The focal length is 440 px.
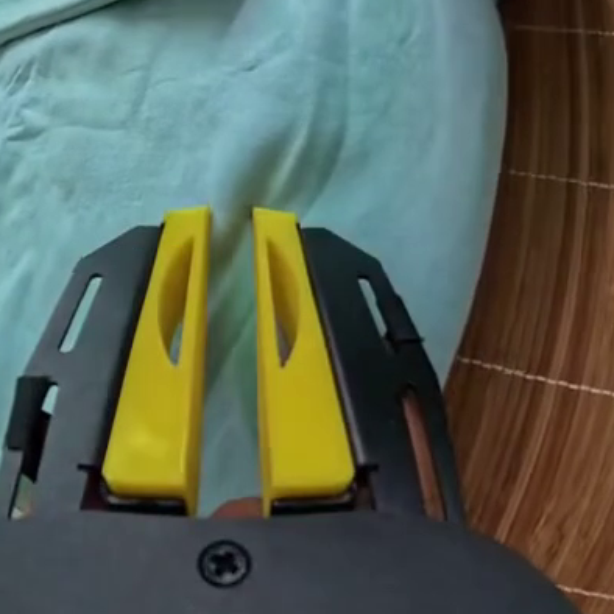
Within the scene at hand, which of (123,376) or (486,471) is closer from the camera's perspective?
(123,376)

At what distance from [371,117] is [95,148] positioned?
16.7cm

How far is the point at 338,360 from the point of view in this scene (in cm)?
8.2

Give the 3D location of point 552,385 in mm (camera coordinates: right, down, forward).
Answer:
(87, 30, 143)

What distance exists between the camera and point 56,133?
24.3 cm

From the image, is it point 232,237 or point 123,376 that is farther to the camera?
point 232,237

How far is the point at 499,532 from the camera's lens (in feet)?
0.47

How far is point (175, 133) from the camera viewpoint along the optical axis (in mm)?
205

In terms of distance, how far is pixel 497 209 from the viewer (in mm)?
157

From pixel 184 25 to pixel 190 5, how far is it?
0.02m

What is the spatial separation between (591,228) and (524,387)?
6.2cm

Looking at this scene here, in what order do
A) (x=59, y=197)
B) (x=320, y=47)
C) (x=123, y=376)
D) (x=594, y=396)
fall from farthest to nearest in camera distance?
1. (x=59, y=197)
2. (x=320, y=47)
3. (x=594, y=396)
4. (x=123, y=376)

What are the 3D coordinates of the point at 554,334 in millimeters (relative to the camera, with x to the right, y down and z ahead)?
(88, 12, 145)

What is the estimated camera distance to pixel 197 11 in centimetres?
21.0

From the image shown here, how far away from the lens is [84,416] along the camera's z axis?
66 millimetres

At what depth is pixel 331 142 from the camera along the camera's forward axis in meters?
0.17

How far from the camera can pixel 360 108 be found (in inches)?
6.73

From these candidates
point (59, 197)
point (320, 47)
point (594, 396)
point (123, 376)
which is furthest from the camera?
point (59, 197)

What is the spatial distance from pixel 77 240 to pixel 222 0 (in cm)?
16.5

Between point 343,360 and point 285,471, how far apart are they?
0.02 metres

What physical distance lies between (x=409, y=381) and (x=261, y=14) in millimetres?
203

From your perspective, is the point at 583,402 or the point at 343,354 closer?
the point at 343,354

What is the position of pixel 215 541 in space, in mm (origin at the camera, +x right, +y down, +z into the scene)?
(-10, 31, 52)
